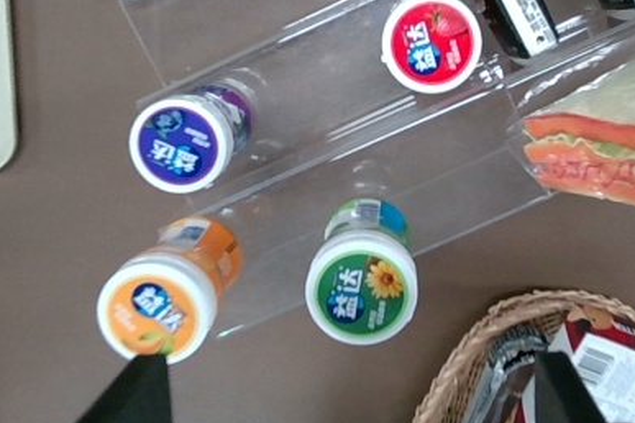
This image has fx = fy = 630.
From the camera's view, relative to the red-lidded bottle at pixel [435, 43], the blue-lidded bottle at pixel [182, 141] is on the left.
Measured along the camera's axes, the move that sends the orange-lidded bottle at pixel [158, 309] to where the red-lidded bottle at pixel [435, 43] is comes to 13.7 centimeters to the right, 13.6 centimeters up and 4.1 centimeters forward.
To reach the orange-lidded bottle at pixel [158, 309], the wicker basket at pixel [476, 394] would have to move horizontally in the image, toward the left.
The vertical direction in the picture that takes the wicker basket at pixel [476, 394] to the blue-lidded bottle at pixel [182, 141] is up.
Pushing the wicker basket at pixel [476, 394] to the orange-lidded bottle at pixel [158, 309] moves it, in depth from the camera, closer
